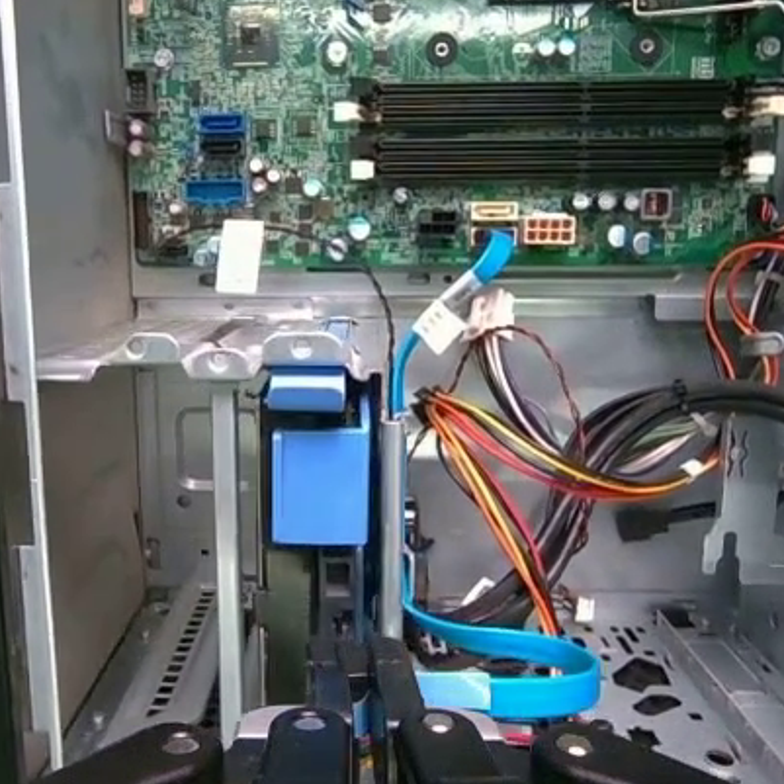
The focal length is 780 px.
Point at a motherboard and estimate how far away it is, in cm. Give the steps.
Pixel: (395, 77)
Edge pixels: (128, 81), (783, 81)
Span in the image = 783 - 128 = 655 px
Physical span ~ 23.8 cm
Depth = focal length * physical span / span in the image = 780 * 23.8 / 655 = 28.3 cm
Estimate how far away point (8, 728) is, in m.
0.167
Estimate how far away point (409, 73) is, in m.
0.290
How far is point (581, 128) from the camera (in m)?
0.287
